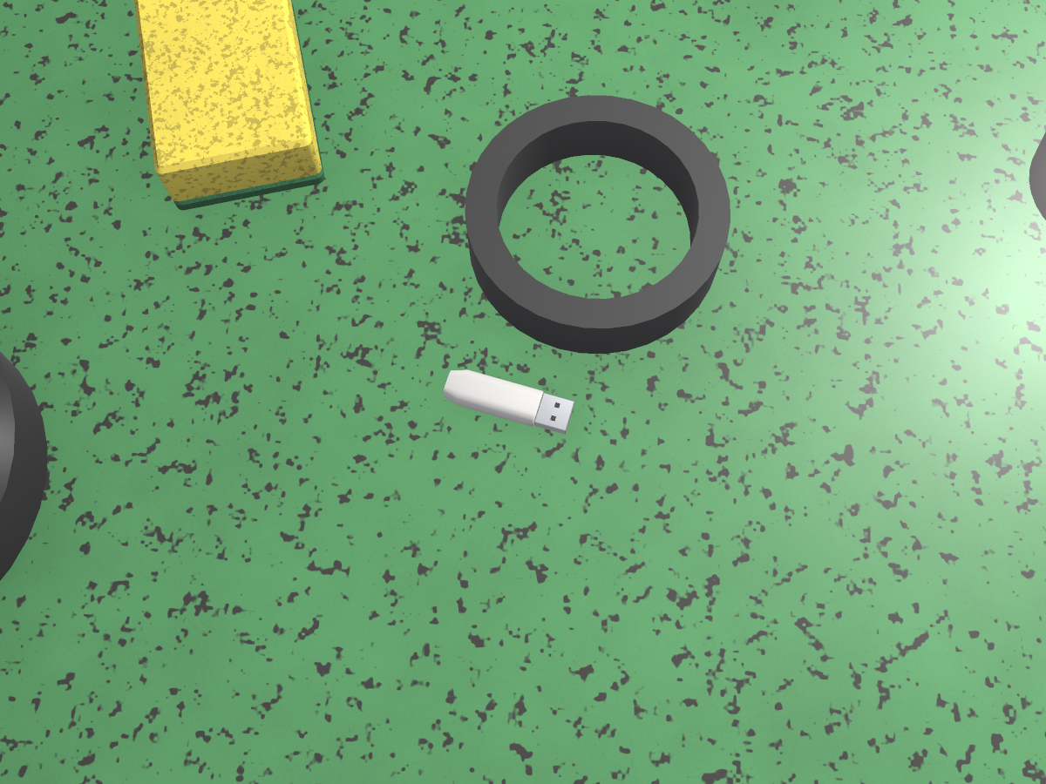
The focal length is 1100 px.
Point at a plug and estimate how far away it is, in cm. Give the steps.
Location: (508, 400)
Edge pixels: (446, 382), (569, 418)
Size in the image = sqrt((569 - 446)^2 + (418 - 382)^2) = 128 px
True size: about 4.7 cm
Distance from the camera = focal length * true size / size in the image = 1100 * 4.7 / 128 = 40.4 cm
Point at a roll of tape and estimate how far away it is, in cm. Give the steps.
Location: (610, 138)
Edge pixels: (466, 224), (730, 224)
Size in the image = 730 - 466 = 264 px
True size: about 9.8 cm
Distance from the camera = focal length * true size / size in the image = 1100 * 9.8 / 264 = 40.8 cm
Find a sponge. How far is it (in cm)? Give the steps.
Location: (227, 99)
Edge pixels: (148, 107), (306, 78)
Size in the image = sqrt((306 - 148)^2 + (107 - 78)^2) = 161 px
True size: about 6.1 cm
Distance from the camera = focal length * true size / size in the image = 1100 * 6.1 / 161 = 41.7 cm
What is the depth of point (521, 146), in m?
0.422
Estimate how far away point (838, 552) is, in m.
0.391
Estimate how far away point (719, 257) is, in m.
0.405
